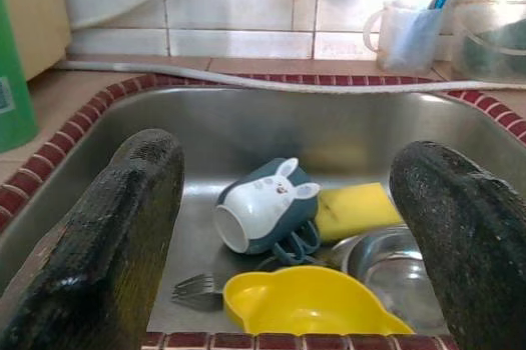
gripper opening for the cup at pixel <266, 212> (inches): 4.3
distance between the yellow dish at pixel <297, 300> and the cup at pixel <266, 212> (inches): 3.8
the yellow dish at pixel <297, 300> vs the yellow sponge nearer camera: yellow dish
